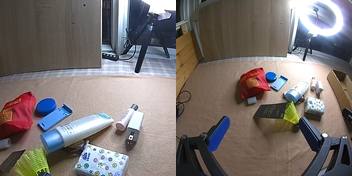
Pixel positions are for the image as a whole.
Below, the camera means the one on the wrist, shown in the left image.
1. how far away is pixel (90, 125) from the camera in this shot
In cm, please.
about 29 centimetres
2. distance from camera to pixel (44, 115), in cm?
about 37 centimetres
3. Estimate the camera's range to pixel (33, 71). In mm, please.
about 562 millimetres
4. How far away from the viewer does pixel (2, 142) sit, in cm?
about 30 centimetres
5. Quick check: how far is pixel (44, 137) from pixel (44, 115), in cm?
about 12 centimetres
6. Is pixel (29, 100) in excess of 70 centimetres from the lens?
nope
